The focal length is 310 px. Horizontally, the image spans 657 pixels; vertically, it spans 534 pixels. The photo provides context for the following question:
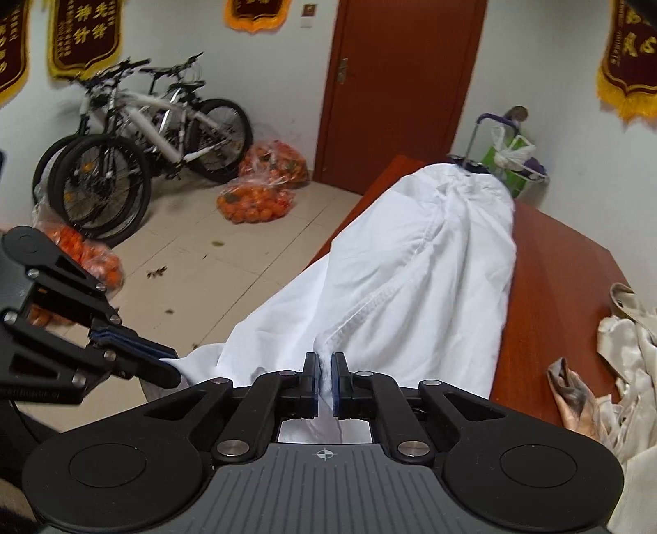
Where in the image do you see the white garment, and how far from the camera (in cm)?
(431, 263), 28.2 cm

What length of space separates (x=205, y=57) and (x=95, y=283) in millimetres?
2812

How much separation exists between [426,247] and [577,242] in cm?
58.9

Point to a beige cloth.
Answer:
(628, 349)

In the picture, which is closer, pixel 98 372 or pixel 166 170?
pixel 98 372

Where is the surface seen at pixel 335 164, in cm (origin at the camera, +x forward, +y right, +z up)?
(223.6, 6.9, 94.1)

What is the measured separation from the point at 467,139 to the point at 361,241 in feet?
6.227

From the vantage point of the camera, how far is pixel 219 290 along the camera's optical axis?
1383mm

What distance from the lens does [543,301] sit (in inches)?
14.54

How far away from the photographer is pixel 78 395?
10.4 cm

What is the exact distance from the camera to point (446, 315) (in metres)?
0.256

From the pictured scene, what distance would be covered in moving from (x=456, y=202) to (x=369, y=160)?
190.9cm

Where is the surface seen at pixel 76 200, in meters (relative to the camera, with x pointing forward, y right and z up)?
(1.439, -1.625, 0.560)

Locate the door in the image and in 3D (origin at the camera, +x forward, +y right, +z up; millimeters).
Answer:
(403, 90), at (1690, 506, 1296)

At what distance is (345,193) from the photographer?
229.1 centimetres

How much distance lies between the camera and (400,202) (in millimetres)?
370

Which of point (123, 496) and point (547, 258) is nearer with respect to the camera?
point (123, 496)

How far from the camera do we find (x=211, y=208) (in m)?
1.894

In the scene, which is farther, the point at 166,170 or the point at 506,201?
the point at 166,170

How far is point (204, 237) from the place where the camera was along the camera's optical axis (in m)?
1.651
